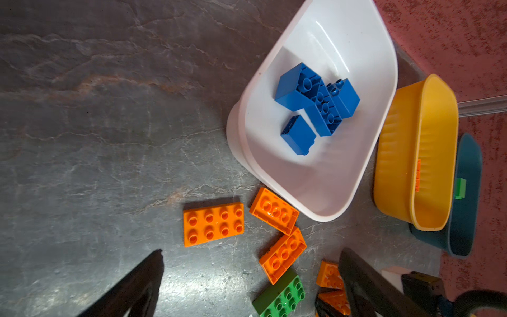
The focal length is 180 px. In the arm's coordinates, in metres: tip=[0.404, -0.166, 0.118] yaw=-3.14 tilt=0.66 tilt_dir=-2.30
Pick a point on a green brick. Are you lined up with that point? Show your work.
Green brick: pixel (277, 302)
Going straight down, the gripper lands at: (204, 212)
Offset right in the picture ≈ 0.084 m
Offset up in the picture ≈ -0.108 m
Picture right, in the arm's axes = (cos(yaw), sin(yaw)) = (cos(-3.14), sin(-3.14)) = (-1.000, -0.002)
Picture up, in the arm's axes = (-sin(yaw), cos(yaw)) = (0.002, -1.000)
Move = offset right · picture right + offset up · picture up = 0.084 · (-1.000, -0.002) + (-0.108) · (0.002, -1.000) = (-0.084, 0.108) m
New position = tip + move = (0.404, -0.166) + (-0.084, 0.108) = (0.320, -0.058) m
Length of the move = √((-0.084)² + 0.108²) = 0.137 m
Lined up (within 0.02 m)? 0.137 ≥ 0.02, so no
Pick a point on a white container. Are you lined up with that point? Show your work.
White container: pixel (335, 36)
Going straight down, the gripper lands at: (204, 212)
Offset right in the picture ≈ 0.183 m
Offset up in the picture ≈ 0.214 m
Picture right, in the arm's axes = (cos(yaw), sin(yaw)) = (cos(-3.14), sin(-3.14)) = (-1.000, -0.002)
Picture up, in the arm's axes = (-sin(yaw), cos(yaw)) = (0.002, -1.000)
Move = offset right · picture right + offset up · picture up = 0.183 · (-1.000, -0.002) + 0.214 · (0.002, -1.000) = (-0.183, -0.214) m
New position = tip + move = (0.404, -0.166) + (-0.183, -0.214) = (0.221, -0.380) m
Length of the move = √((-0.183)² + (-0.214)²) = 0.282 m
Lined up (within 0.02 m)? 0.282 ≥ 0.02, so no
